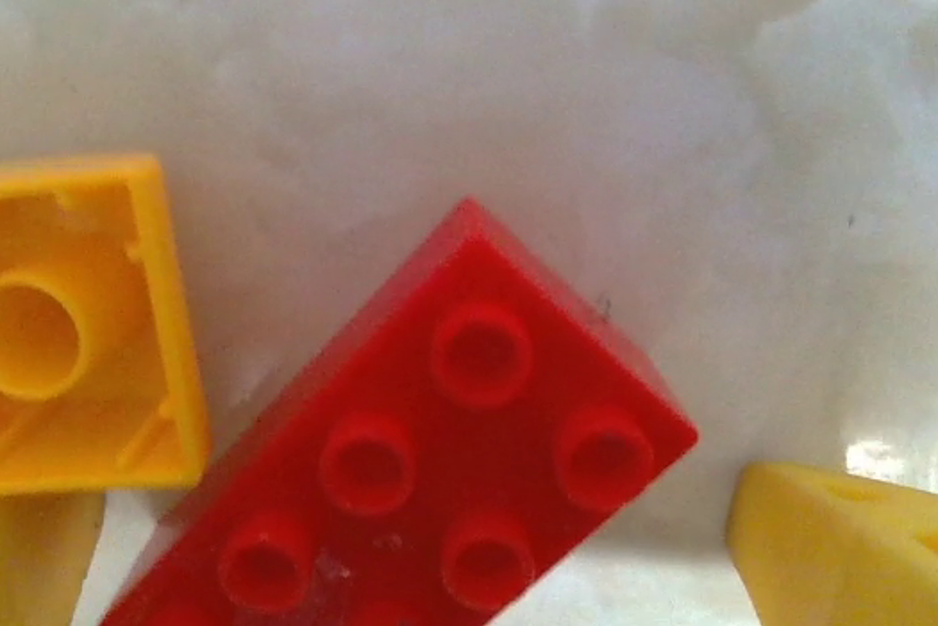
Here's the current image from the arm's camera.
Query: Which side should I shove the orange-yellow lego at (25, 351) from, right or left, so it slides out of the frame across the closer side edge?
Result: Right
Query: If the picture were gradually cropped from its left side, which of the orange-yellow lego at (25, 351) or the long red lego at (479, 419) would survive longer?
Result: The long red lego
